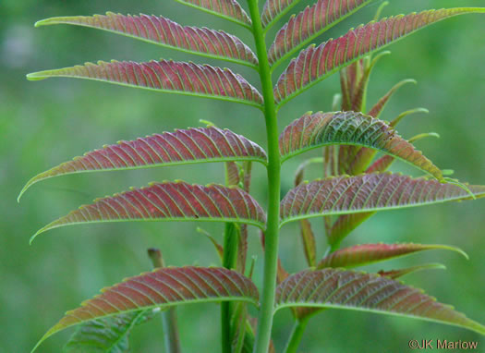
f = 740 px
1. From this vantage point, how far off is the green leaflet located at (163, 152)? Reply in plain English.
About 8.8 inches.
